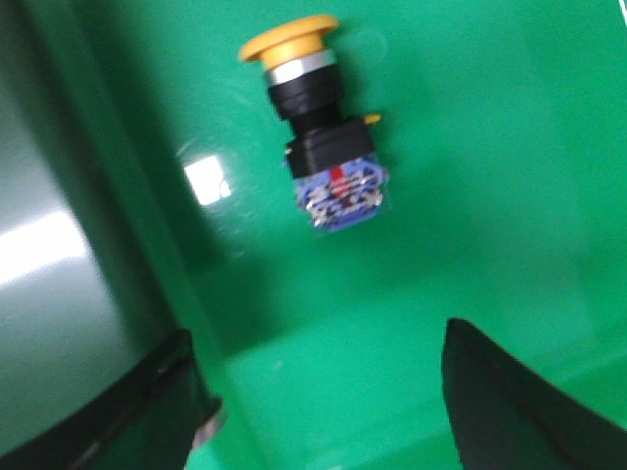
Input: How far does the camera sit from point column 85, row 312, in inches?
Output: That's 6.2 inches.
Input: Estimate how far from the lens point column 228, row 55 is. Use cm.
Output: That's 21.3 centimeters.
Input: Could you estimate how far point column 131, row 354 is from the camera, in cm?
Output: Estimated at 16.1 centimeters.
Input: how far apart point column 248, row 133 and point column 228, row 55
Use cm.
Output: Best guess: 3.3 centimeters.
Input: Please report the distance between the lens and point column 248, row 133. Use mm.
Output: 217 millimeters from the camera.
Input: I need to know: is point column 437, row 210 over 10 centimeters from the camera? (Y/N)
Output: Y
